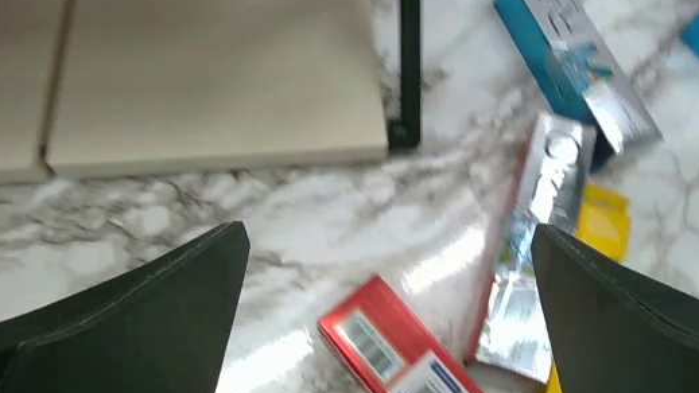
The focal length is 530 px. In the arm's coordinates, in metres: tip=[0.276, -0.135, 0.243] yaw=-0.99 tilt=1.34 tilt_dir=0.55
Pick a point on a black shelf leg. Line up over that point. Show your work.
Black shelf leg: at (404, 129)
Going straight down, the gripper lands at: (359, 338)
Gap right in the picture ~ 0.028 m
Gap up in the picture ~ 0.150 m
Picture right, in the arm's axes = (cos(yaw), sin(yaw)) = (cos(-0.99), sin(-0.99)) = (0.549, -0.836)
Picture up, in the arm's axes = (-sin(yaw), cos(yaw)) = (0.836, 0.549)
Move = gap right * picture right + gap up * picture up = 0.028 * (0.549, -0.836) + 0.150 * (0.836, 0.549) = (0.141, 0.059) m
New position = tip + move = (0.276, -0.135) + (0.141, 0.059) = (0.417, -0.076) m
Length of the move = sqrt(0.141**2 + 0.059**2) = 0.153 m
Lined up to begin with (within 0.02 m)? 0.153 >= 0.02, so no
